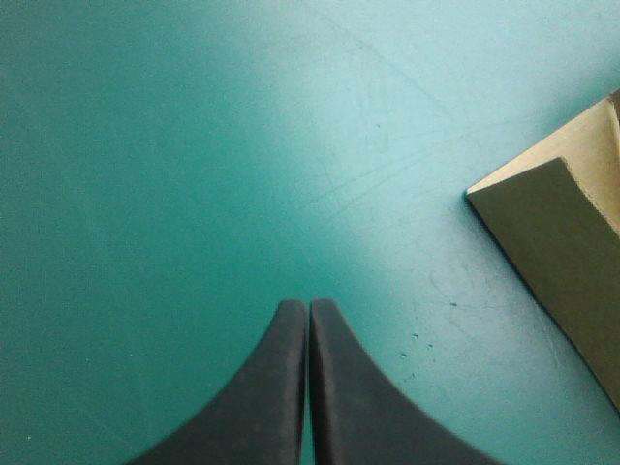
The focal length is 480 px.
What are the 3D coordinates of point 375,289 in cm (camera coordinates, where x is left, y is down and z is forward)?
(-4.4, 5.2, 30.6)

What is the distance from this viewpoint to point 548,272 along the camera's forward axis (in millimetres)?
269

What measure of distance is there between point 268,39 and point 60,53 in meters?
0.147

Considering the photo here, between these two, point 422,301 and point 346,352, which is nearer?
point 346,352

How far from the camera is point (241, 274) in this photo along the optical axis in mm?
314

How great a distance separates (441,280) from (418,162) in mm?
77

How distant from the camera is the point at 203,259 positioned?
317 mm

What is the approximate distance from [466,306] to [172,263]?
0.626ft

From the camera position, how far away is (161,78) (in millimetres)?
330

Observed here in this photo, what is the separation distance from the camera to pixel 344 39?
1.055ft

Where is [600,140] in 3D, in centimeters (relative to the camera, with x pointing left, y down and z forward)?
(-18.2, -4.2, 29.9)

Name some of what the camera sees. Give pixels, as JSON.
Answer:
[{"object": "box", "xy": [562, 232]}]

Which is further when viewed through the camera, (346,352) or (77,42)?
(77,42)

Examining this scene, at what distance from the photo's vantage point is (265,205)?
12.47 inches

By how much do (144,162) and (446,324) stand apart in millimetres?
224

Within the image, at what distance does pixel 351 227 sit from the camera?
31.1 cm

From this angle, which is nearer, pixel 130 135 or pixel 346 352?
pixel 346 352

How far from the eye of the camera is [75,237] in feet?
1.070
